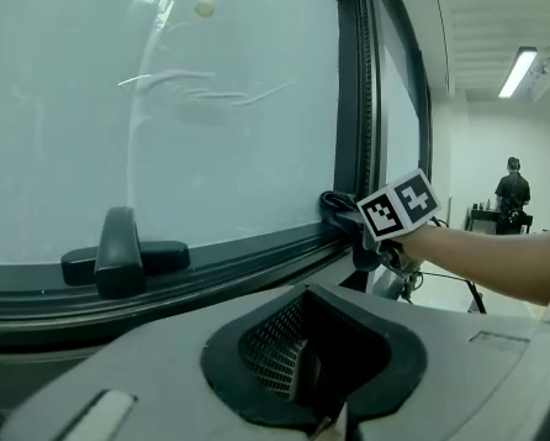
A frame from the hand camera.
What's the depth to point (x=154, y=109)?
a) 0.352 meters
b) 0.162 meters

b) 0.162 meters

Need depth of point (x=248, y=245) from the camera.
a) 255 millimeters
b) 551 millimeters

a) 255 millimeters

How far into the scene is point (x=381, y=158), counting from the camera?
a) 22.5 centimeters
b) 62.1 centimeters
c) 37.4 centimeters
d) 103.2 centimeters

c) 37.4 centimeters

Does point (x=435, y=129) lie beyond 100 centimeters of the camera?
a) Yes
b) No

a) Yes

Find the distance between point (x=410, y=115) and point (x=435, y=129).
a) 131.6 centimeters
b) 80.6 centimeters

a) 131.6 centimeters

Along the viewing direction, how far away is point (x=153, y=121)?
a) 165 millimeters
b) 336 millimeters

a) 165 millimeters

